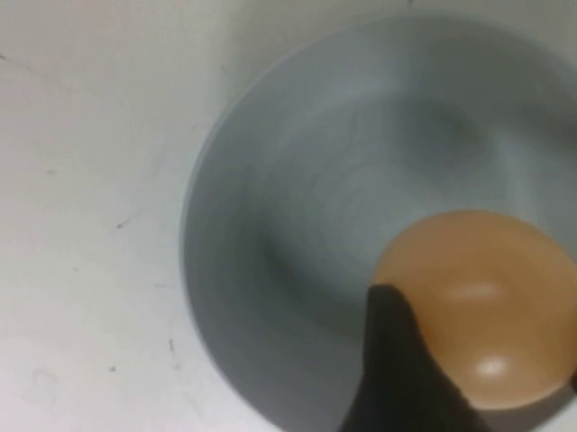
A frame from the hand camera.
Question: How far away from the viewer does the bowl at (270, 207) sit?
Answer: 19.5 cm

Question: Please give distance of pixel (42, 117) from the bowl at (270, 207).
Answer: 8.9 cm

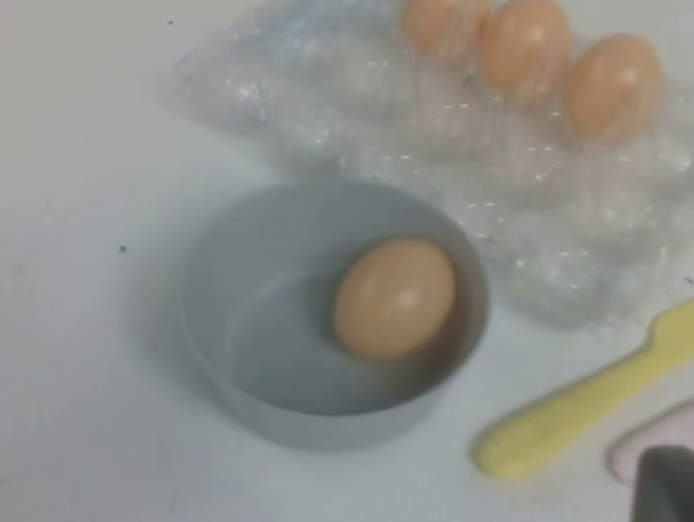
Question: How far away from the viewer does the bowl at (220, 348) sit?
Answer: 43.2 cm

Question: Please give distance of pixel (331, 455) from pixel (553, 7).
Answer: 23.1 cm

